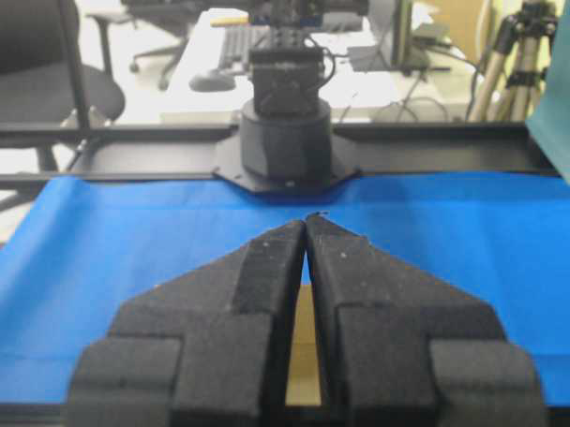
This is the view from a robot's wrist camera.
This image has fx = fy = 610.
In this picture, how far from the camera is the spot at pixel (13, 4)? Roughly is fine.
I'd say 151 centimeters.

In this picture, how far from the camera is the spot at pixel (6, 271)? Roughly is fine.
I'd say 63 centimeters.

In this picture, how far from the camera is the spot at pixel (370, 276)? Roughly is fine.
I'd say 11 centimeters.

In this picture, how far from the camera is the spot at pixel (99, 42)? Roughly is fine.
I'd say 234 centimeters.

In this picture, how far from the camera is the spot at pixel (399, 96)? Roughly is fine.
I'd say 113 centimeters.

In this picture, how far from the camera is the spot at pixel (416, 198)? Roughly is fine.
I'd say 74 centimeters.

